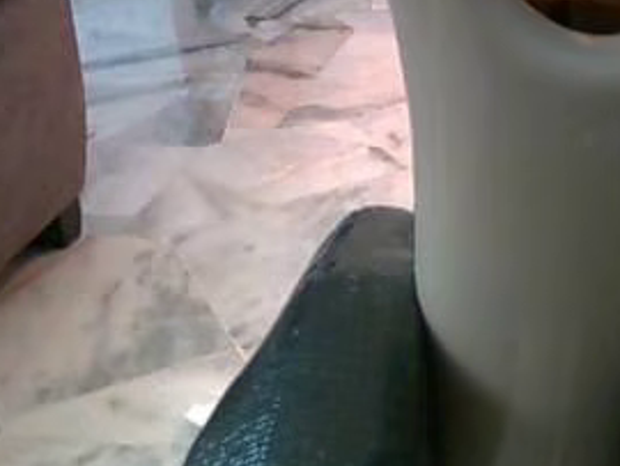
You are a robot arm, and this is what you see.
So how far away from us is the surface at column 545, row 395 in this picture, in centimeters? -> ~7.2 centimeters.
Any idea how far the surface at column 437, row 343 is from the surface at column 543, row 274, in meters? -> ~0.012 meters.
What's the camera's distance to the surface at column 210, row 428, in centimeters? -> ~6.9 centimeters.
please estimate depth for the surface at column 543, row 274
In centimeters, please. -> ~6.4 centimeters.
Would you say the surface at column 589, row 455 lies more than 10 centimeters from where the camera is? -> No.
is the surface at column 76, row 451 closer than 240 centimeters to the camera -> Yes.
